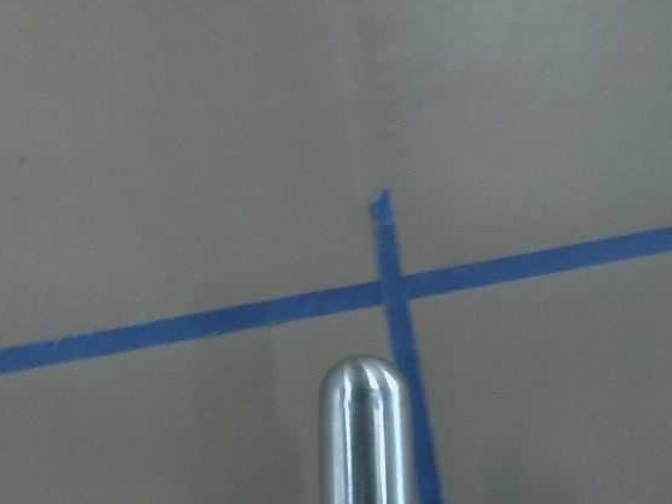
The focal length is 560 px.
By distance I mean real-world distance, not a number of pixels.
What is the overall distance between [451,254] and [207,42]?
0.440 feet

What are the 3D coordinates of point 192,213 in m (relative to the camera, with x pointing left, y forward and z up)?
(0.057, 0.221, 0.015)

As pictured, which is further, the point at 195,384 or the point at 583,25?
the point at 583,25

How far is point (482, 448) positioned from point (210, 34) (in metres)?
0.198

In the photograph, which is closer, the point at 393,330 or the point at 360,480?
the point at 360,480

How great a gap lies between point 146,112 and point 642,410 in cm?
22.4

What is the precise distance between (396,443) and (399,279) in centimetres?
7.8

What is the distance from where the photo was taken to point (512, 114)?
23.3 centimetres

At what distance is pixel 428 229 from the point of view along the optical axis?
8.69 inches

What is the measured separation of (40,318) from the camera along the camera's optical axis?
8.33 inches

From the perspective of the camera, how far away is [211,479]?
0.653 feet

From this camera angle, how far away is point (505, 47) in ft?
0.787

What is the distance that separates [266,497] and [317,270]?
3.34 inches

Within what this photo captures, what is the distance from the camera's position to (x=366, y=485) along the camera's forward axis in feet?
0.468

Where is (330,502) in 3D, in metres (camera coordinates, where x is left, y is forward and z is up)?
(0.001, 0.145, -0.066)

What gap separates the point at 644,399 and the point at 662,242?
6.2cm

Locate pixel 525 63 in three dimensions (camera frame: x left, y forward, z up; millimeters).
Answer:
(-80, 238, 79)

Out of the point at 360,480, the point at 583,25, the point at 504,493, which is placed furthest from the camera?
the point at 583,25

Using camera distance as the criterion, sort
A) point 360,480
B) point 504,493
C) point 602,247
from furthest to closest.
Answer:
1. point 602,247
2. point 504,493
3. point 360,480

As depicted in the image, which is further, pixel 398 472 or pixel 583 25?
pixel 583 25

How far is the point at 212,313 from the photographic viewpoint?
0.696 feet

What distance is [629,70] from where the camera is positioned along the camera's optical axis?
0.238 m

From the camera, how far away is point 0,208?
22.1 cm
